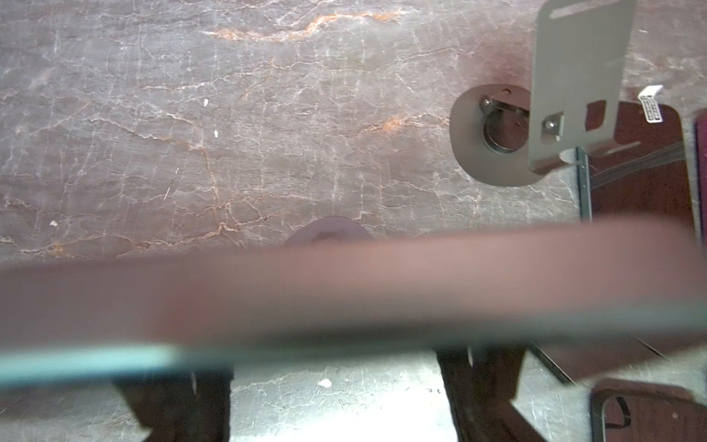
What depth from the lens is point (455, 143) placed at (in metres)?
0.217

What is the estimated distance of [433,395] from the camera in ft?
0.607

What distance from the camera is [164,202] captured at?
7.99 inches

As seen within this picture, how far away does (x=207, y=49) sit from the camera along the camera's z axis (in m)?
0.228

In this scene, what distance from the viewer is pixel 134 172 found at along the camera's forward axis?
0.206 metres

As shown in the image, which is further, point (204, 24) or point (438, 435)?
point (204, 24)

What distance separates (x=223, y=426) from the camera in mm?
83

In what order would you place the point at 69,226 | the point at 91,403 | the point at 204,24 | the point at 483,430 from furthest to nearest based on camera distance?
the point at 204,24, the point at 69,226, the point at 91,403, the point at 483,430

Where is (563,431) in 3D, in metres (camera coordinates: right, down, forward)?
(0.133, 0.125, 0.184)

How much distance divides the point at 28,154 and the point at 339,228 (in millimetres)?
260

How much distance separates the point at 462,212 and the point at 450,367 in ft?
0.442

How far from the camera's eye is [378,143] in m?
0.216

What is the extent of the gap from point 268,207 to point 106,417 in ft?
0.546

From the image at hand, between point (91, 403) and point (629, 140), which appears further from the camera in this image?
point (629, 140)

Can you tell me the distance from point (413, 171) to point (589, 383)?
0.574 feet

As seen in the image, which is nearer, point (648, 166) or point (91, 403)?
point (91, 403)

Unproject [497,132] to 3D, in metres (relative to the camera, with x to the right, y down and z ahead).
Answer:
(0.112, -0.065, 0.215)

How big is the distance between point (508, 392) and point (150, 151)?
26.3 cm

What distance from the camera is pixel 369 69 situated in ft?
0.749

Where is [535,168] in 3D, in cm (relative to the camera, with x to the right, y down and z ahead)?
(10.6, -2.9, 16.4)

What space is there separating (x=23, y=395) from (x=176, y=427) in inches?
8.72

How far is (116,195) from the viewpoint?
0.203 meters

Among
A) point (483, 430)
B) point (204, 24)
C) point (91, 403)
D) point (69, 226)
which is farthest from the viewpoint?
point (204, 24)
